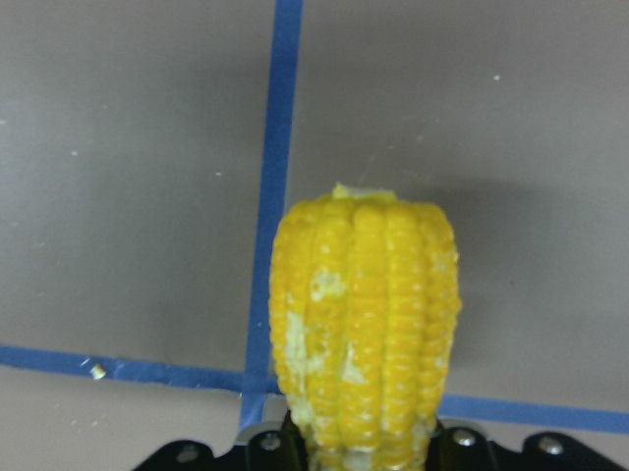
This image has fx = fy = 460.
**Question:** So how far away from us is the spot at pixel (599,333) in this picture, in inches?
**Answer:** Maybe 7.4 inches.

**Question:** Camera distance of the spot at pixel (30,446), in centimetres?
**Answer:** Roughly 20.0 centimetres from the viewpoint.

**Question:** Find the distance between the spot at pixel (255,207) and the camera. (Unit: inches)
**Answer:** Somewhere near 7.2 inches.

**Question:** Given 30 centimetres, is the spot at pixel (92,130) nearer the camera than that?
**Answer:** Yes

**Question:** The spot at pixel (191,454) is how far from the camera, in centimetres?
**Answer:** It's 11.0 centimetres away.

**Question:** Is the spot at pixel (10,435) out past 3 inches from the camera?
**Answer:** Yes

